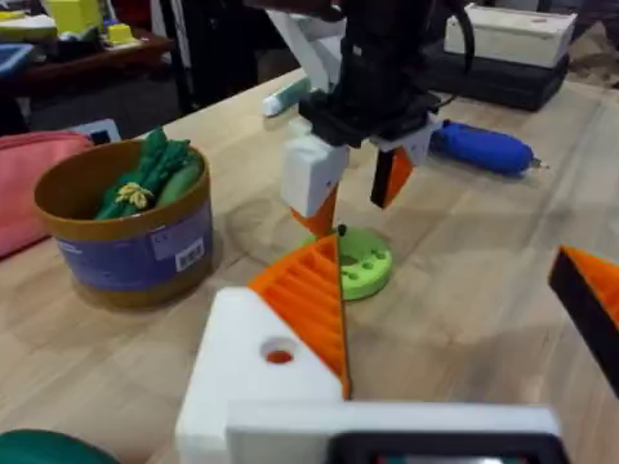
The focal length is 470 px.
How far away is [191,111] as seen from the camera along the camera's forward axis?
2.941 meters

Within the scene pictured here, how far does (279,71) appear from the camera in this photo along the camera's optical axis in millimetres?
2540

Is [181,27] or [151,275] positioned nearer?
[151,275]

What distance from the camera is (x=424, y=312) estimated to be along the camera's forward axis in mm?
393

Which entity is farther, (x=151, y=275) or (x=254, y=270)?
(x=254, y=270)

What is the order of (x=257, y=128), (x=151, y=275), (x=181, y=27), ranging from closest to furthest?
1. (x=151, y=275)
2. (x=257, y=128)
3. (x=181, y=27)

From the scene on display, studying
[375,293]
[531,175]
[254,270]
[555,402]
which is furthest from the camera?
[531,175]

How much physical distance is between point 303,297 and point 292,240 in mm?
310

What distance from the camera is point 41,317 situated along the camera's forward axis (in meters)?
0.408

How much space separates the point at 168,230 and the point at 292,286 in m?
0.219

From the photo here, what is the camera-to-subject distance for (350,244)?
44.1 cm

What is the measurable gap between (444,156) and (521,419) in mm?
544

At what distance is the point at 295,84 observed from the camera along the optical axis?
2.596 ft

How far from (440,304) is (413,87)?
0.598ft

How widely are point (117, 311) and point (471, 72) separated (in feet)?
2.125

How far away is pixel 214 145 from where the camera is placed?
67.0cm

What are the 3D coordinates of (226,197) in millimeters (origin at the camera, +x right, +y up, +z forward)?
(-96, 40, 555)

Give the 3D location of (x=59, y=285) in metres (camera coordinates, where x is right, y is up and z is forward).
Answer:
(-0.226, -0.049, 0.441)

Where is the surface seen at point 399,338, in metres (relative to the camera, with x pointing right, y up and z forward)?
(0.072, -0.085, 0.370)

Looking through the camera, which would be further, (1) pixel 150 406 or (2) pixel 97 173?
(2) pixel 97 173

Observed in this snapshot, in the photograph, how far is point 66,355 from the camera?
0.374 meters

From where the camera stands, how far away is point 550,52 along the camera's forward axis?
0.721 meters

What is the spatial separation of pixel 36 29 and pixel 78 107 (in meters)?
1.951
